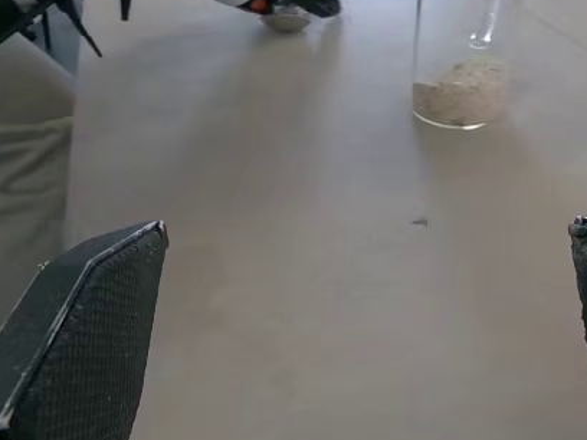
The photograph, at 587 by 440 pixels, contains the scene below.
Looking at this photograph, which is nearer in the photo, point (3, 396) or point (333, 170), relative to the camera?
point (3, 396)

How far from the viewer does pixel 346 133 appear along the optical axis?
37.2 centimetres

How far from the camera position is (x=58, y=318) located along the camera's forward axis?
0.067m

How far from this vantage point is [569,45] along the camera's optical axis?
0.442m

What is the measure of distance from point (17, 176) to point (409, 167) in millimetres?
711

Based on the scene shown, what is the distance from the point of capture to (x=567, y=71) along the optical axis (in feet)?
1.343

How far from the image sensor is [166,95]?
42.6 centimetres

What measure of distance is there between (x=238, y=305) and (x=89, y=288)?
0.644 feet

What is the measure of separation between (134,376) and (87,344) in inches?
0.70

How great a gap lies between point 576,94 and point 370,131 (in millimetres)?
150

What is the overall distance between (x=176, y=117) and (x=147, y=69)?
8.8 cm

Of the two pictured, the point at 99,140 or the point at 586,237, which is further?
the point at 99,140

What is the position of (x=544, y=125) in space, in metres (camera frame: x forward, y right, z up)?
(0.360, 0.164, 0.061)

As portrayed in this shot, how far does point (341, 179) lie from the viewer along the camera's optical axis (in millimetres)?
335

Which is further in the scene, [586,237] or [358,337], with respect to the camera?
[358,337]

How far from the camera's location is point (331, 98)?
40.7cm

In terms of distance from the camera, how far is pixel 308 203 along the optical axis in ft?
1.050

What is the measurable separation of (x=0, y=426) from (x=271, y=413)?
0.572 feet

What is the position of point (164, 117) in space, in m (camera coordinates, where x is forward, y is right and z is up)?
(0.403, -0.091, 0.073)

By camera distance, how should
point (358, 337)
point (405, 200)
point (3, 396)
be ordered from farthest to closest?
point (405, 200) → point (358, 337) → point (3, 396)

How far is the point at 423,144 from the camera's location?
13.95 inches

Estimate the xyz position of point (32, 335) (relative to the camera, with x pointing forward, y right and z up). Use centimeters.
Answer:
(6.5, -2.9, -1.3)

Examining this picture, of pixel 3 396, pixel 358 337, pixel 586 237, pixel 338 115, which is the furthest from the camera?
pixel 338 115
